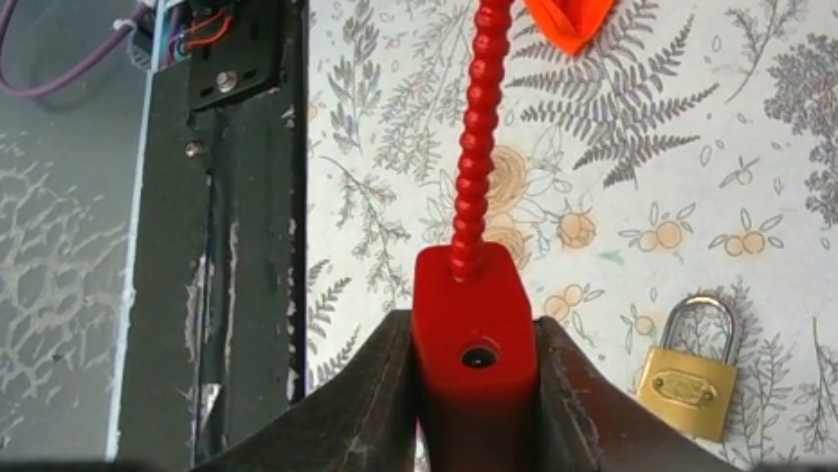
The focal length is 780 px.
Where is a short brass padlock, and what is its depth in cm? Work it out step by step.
Pixel: (687, 382)
Endpoints: (649, 353), (735, 374)
Span in pixels = sqrt((735 - 649)^2 + (374 - 353)^2) = 89 px
Physical span ≈ 3.5 cm
Distance = focal length * physical span / span in pixels = 780 * 3.5 / 89 = 30.7 cm
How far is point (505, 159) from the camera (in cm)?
40.4
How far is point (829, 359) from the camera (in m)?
0.306
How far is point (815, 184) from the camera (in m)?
0.333
